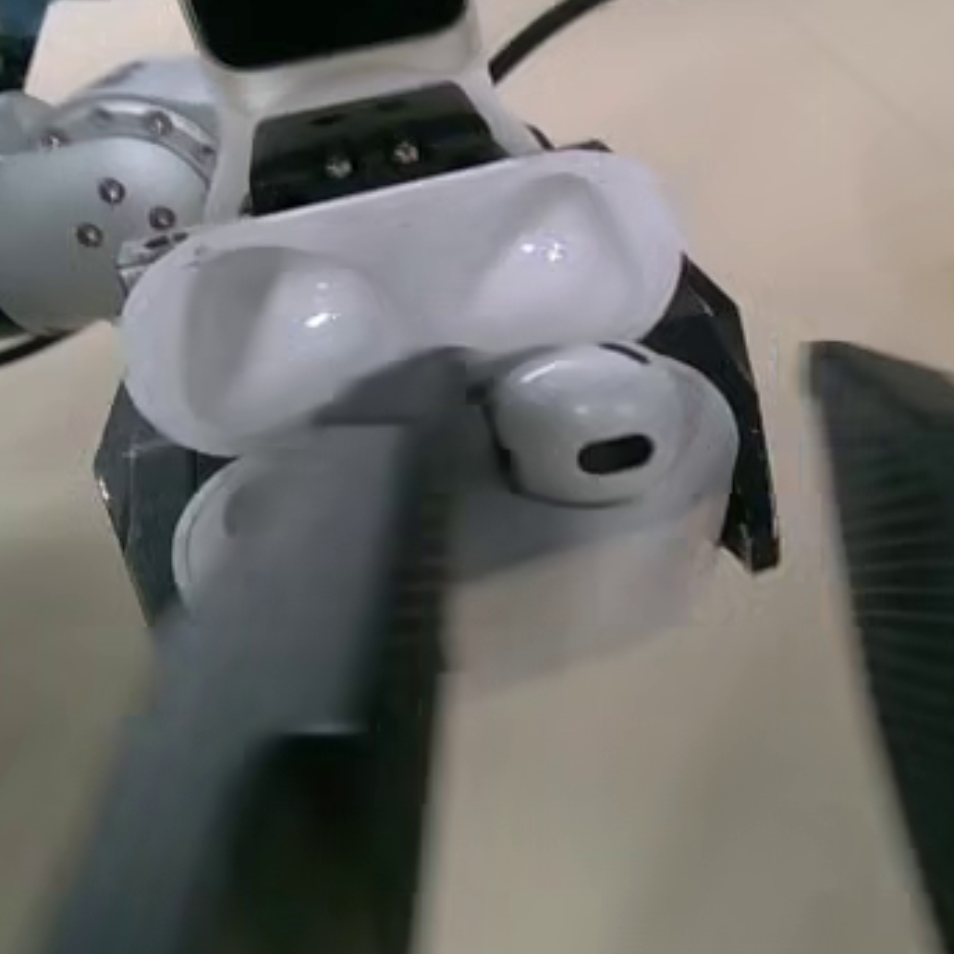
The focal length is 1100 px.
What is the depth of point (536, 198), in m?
0.11
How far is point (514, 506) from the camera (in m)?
0.11
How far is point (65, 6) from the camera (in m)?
0.62
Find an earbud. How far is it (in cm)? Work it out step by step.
Pixel: (589, 420)
Edge pixels: (494, 435), (684, 417)
Size in the image = √((684 − 494)² + (435 − 417)²) = 191 px
Real size ≈ 2.0 cm
Distance from the camera = focal length × real size / size in the image = 1100 × 2.0 / 191 = 11.5 cm
